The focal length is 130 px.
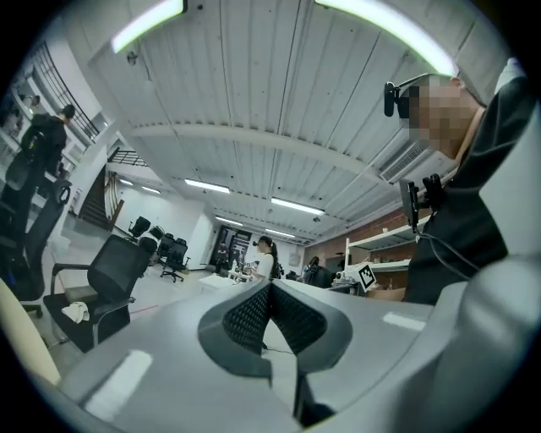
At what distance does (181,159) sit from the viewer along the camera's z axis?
8.959 ft

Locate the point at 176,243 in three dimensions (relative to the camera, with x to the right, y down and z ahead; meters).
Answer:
(-2.946, 0.856, 3.405)

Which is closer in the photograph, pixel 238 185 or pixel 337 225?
pixel 238 185

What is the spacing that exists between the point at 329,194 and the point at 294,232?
8.478 ft

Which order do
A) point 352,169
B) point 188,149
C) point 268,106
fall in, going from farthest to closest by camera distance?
point 188,149, point 352,169, point 268,106

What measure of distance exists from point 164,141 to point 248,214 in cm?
373.6

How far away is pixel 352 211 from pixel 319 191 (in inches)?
50.18

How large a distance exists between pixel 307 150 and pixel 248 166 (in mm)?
1336

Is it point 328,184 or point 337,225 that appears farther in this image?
point 337,225

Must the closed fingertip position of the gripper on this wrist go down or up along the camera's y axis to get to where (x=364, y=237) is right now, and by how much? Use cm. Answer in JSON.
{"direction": "down", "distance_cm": 48.2}

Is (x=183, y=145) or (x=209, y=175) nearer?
(x=183, y=145)

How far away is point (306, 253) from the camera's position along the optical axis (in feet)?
15.946

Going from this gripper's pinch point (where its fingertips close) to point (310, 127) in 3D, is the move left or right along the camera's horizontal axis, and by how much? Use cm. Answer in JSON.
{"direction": "right", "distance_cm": 54.3}

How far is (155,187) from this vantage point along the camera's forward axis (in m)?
4.351

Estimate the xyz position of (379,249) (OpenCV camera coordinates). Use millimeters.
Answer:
(2239, 688, 2118)

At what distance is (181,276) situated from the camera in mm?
3488

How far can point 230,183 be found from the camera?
3351 millimetres

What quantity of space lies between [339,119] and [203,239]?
5.715 m

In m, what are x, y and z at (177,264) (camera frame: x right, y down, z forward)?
(-2.683, 1.395, 3.046)

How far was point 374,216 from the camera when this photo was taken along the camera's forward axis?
2467mm

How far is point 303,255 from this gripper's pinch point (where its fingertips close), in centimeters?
518.4

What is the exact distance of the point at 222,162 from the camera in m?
2.624

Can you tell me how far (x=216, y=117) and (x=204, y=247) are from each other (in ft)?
16.714

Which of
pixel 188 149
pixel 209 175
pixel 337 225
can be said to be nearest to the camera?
pixel 188 149

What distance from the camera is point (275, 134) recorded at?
5.637ft

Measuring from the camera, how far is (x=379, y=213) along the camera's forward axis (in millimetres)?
2303

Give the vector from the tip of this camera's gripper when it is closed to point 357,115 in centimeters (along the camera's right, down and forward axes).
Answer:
(106.2, -128.6, 102.3)
